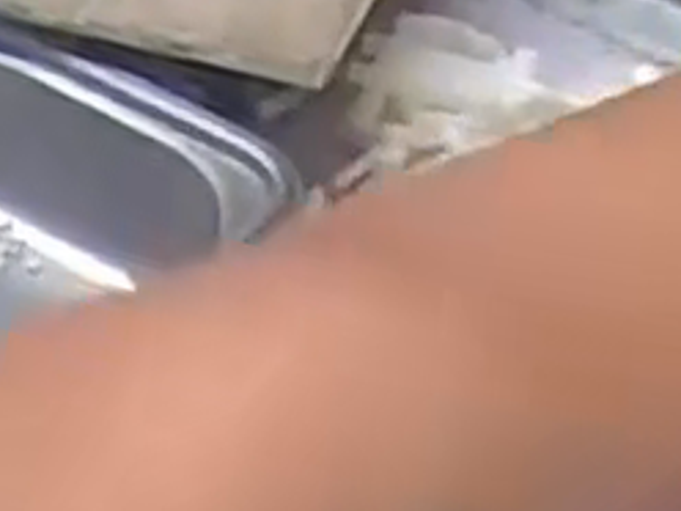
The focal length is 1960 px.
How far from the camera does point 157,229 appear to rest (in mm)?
415

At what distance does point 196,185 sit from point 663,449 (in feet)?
0.656

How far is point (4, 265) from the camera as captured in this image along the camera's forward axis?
0.427 meters

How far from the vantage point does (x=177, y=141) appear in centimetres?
41.1

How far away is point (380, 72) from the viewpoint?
45.8 cm

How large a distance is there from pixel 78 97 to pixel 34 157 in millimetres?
17

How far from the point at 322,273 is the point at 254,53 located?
0.202 m

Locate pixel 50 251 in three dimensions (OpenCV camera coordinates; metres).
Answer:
(-0.063, -0.001, 0.426)

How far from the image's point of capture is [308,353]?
0.203m

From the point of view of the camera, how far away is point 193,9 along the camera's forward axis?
1.374ft

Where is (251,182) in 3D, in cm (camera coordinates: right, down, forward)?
(-1.8, -1.5, 40.2)

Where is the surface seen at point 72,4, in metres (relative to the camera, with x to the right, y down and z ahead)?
(-0.058, -0.054, 0.421)

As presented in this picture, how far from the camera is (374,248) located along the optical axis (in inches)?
8.39

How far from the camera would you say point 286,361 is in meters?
0.202

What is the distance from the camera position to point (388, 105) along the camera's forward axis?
456 mm

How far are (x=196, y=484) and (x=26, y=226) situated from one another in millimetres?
241
